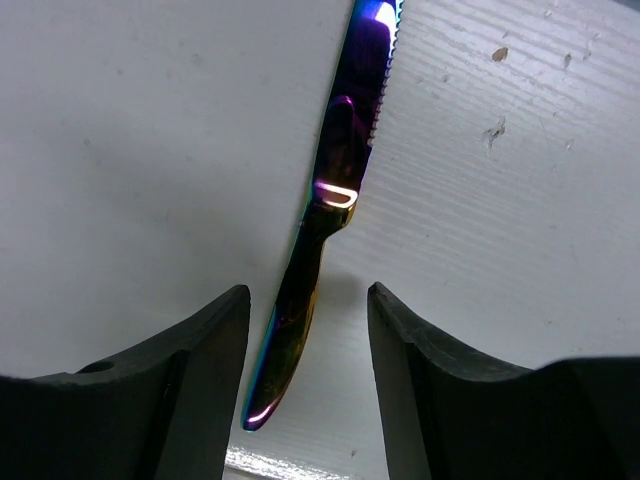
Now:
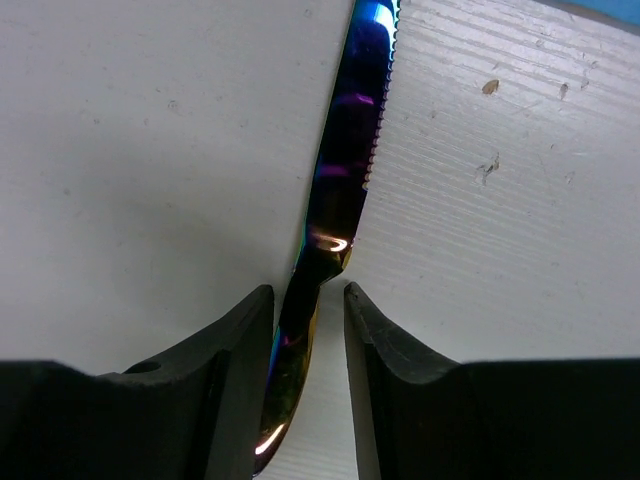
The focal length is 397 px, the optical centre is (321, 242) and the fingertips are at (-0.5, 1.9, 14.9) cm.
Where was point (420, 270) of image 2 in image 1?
[426, 229]
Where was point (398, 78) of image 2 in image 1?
[414, 42]
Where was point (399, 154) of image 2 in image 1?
[411, 116]
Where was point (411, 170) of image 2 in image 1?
[422, 132]
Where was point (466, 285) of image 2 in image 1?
[469, 245]
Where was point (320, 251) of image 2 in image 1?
[327, 206]
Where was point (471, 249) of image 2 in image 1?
[476, 211]
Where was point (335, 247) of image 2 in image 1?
[343, 203]
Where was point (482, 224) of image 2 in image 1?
[487, 187]
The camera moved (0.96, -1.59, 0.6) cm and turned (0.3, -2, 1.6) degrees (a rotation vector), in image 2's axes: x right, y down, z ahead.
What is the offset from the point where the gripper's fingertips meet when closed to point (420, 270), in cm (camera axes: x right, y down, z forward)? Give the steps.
In image 1: (426, 229)
Lens distortion: small
Without the rotation = (426, 229) rotated by (-0.3, 2, -1.6) degrees = (441, 228)
Parallax in y = 228 - 270 = -42 px
Pixels from centre = 228 - 242 = -14 px
Depth = (focal length * move down - pixels from centre * move ahead) / parallax = (397 * (-1.59) - (-14) * 0.6) / (-42) = (-631.23 - (-8.4)) / (-42) = -622.83 / (-42) = 14.8 cm
Right of the camera = (x - centre x) * depth / focal length = (420 - 321) * 14.8 / 397 = 3.7 cm
Down from the camera = (y - centre y) * depth / focal length = (270 - 242) * 14.8 / 397 = 1.0 cm
Offset = (right, down, depth) - fingertips = (3.7, 1.0, 14.8) - (-0.5, 1.9, 14.9) = (4.2, -0.9, -0.1) cm
Would closing now pinch that exact spot? maybe
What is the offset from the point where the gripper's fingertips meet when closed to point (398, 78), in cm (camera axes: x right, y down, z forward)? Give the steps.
In image 1: (414, 42)
Lens distortion: small
Without the rotation = (414, 42) rotated by (-0.3, 2, -1.6) degrees = (423, 40)
Parallax in y = 40 - 78 = -38 px
Pixels from centre = 40 - 242 = -202 px
Depth = (focal length * move down - pixels from centre * move ahead) / parallax = (397 * (-1.59) - (-202) * 0.6) / (-38) = (-631.23 - (-121.2)) / (-38) = -510.03 / (-38) = 13.4 cm
Right of the camera = (x - centre x) * depth / focal length = (398 - 321) * 13.4 / 397 = 2.6 cm
Down from the camera = (y - centre y) * depth / focal length = (78 - 242) * 13.4 / 397 = -5.5 cm
Offset = (right, down, depth) - fingertips = (2.6, -5.5, 13.4) - (-0.5, 1.9, 14.9) = (3.1, -7.4, -1.5) cm
Would closing now pinch that exact spot? no
